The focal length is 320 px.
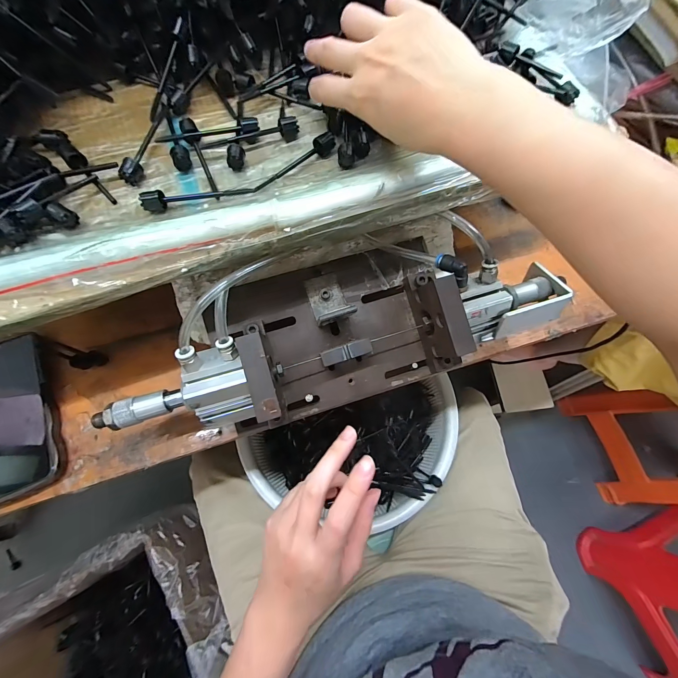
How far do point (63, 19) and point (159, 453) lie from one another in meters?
0.39

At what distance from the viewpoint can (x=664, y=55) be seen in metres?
0.44

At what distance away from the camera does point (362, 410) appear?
470 mm

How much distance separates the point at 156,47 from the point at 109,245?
21.7 cm

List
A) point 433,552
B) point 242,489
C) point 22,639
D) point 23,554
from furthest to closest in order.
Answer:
point 23,554
point 22,639
point 242,489
point 433,552

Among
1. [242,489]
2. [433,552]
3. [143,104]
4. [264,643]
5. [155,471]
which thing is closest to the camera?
[264,643]

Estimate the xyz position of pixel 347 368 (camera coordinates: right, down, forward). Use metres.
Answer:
(0.009, 0.031, 0.331)

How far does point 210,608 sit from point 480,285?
64.5cm

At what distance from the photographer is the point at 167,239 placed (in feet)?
0.76

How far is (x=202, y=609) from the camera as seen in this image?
512mm

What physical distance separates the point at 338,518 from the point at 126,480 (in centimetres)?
137.4

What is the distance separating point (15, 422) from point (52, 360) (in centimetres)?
7.4

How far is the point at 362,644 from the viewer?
1.020ft

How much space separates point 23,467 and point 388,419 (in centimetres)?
42.7

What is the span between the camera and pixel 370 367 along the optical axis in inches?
13.11

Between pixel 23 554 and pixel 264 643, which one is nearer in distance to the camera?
pixel 264 643

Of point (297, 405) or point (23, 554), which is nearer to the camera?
point (297, 405)

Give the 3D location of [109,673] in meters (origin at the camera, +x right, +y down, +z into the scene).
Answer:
(-0.410, 0.598, 0.563)

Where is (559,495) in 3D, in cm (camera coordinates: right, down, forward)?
(70.0, 49.4, 100.0)

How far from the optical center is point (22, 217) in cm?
22.7

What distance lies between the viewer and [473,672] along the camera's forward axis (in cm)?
20.6

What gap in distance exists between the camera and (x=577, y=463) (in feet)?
3.25

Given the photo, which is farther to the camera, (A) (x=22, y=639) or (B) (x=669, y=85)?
(A) (x=22, y=639)
